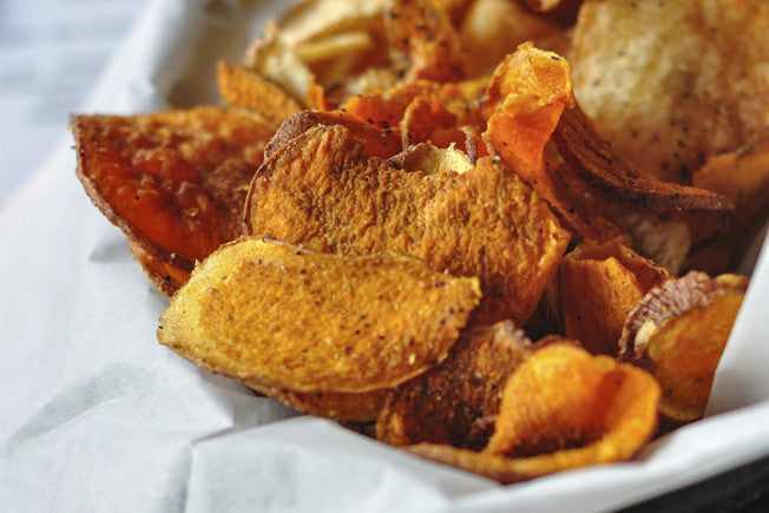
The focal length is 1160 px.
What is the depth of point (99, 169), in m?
0.23
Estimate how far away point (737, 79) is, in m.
0.26
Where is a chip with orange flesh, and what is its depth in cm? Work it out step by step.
Position in the image: (316, 319)
Edges: (163, 316), (465, 319)
Span in the image = sqrt((465 - 163)^2 + (319 - 316)^2) = 302 px
True span ≈ 5.0 cm
Depth = focal length * true span / span in the image = 1160 * 5.0 / 302 = 19.2 cm
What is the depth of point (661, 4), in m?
0.26
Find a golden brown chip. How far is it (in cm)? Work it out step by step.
Position in the image: (411, 217)
Edges: (257, 175), (559, 257)
Span in the image = sqrt((559 - 257)^2 + (257 - 175)^2) = 313 px
True span ≈ 5.5 cm
Depth = focal length * true span / span in the image = 1160 * 5.5 / 313 = 20.4 cm
